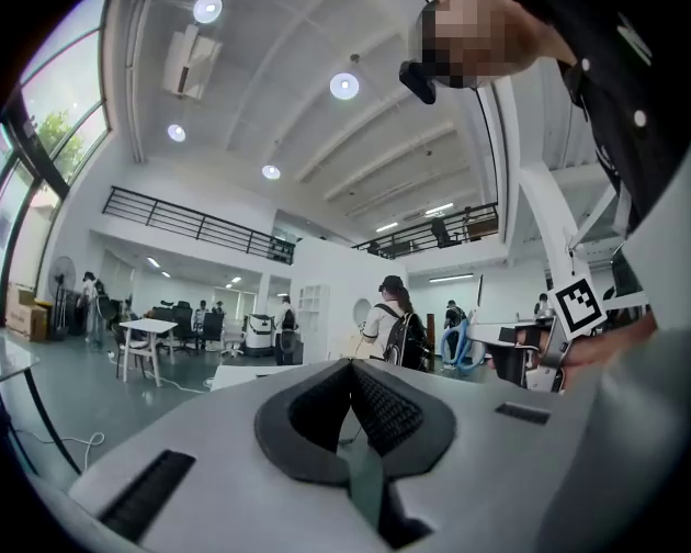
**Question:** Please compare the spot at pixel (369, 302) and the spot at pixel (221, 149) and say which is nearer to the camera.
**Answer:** spot at pixel (369, 302)

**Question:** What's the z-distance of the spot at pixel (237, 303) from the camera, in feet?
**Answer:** 24.5

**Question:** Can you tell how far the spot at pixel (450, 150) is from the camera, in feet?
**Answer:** 13.2

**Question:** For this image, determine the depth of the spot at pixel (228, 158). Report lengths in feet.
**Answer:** 13.3

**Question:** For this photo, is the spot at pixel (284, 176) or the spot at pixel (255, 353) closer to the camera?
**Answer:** spot at pixel (255, 353)

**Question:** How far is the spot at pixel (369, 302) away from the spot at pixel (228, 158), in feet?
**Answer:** 20.1

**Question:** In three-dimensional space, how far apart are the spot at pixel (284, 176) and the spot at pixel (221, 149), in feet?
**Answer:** 8.0

